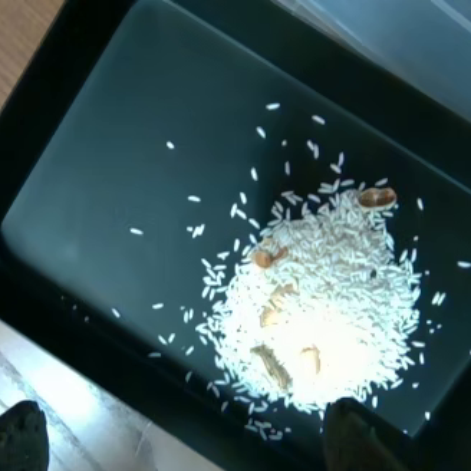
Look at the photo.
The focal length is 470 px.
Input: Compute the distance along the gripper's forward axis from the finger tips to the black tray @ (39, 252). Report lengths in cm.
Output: ~16.0 centimetres
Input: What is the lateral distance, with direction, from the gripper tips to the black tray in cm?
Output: Left 7.8 centimetres
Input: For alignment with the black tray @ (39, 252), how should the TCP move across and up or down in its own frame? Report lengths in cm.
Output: Left 7.8 centimetres, down 3.7 centimetres
